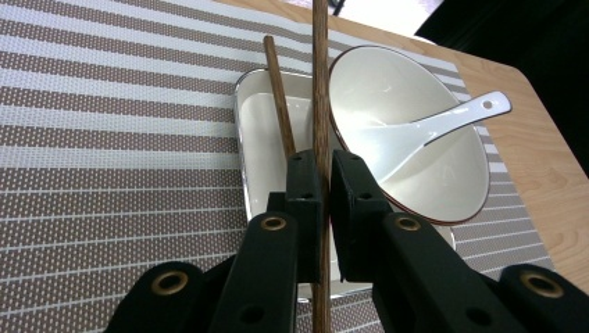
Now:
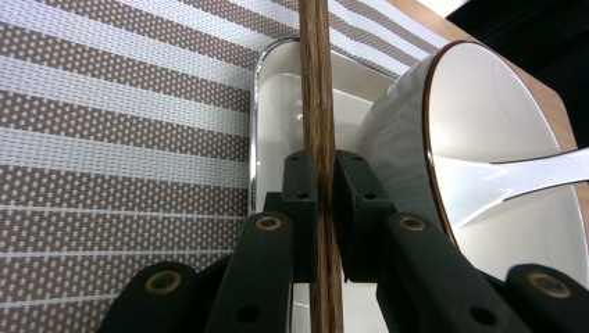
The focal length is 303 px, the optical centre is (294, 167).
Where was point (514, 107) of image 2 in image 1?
[419, 80]
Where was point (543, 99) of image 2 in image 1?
[502, 76]
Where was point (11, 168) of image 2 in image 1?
[94, 170]
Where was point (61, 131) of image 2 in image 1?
[117, 147]
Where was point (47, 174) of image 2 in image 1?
[113, 171]
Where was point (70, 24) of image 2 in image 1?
[114, 87]
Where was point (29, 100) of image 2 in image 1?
[98, 133]
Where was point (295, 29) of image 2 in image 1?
[258, 63]
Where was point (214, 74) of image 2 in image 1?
[204, 101]
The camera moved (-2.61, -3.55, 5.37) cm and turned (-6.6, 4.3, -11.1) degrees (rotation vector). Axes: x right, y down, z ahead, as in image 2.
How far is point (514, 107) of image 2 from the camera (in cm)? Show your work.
In image 1: (419, 80)
Lens distortion: small
Corrected for the turn = (419, 80) rotated by (6.6, -4.3, 11.1) degrees = (415, 68)
Parallax in x = 415 - 514 = -99 px
Pixels from centre = 415 - 294 = 121 px
Depth = (focal length × move right - pixels from centre × move ahead) / parallax = (303 × (-2.61) - 121 × 5.37) / (-99) = (-790.83 - 649.77) / (-99) = -1440.6 / (-99) = 14.6 cm
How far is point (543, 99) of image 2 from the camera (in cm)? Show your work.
In image 1: (502, 76)
Lens distortion: small
Corrected for the turn = (502, 76) rotated by (6.6, -4.3, 11.1) degrees = (493, 82)
Parallax in x = 493 - 543 = -50 px
Pixels from centre = 493 - 294 = 199 px
Depth = (focal length × move right - pixels from centre × move ahead) / parallax = (303 × (-2.61) - 199 × 5.37) / (-50) = (-790.83 - 1068.63) / (-50) = -1859.46 / (-50) = 37.2 cm
